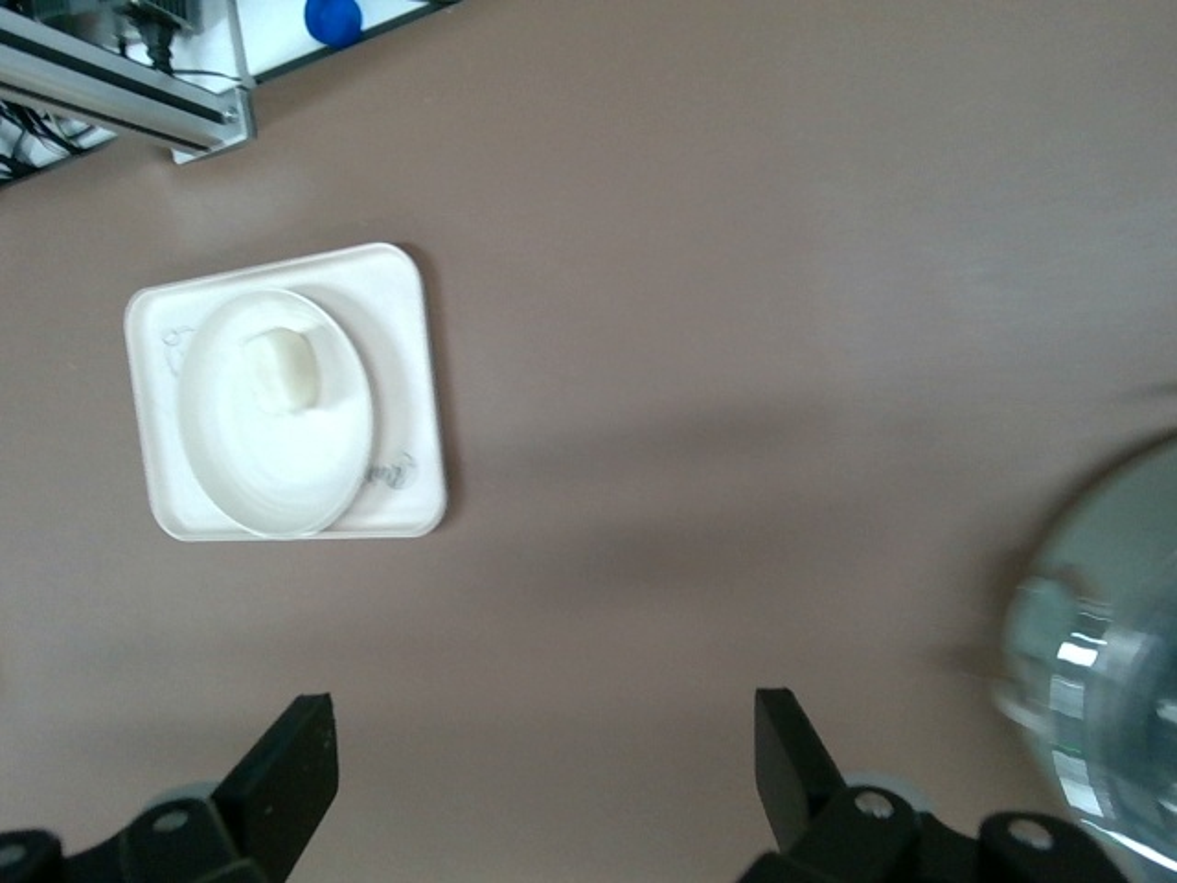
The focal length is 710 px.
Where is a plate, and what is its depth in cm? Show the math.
Location: (280, 470)
Edges: (274, 289), (274, 538)
Size in the image = 538 - 289 = 249 px
Actual size: about 20.3 cm
Distance = focal length * actual size / size in the image = 710 * 20.3 / 249 = 57.9 cm
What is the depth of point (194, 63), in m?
0.56
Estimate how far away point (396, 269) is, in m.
0.53
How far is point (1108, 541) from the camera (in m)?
0.35
